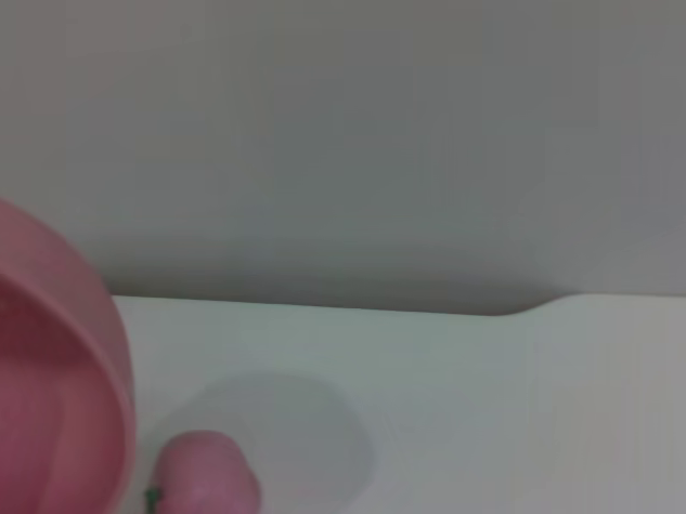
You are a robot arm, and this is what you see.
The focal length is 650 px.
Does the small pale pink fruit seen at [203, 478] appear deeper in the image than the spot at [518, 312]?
No.

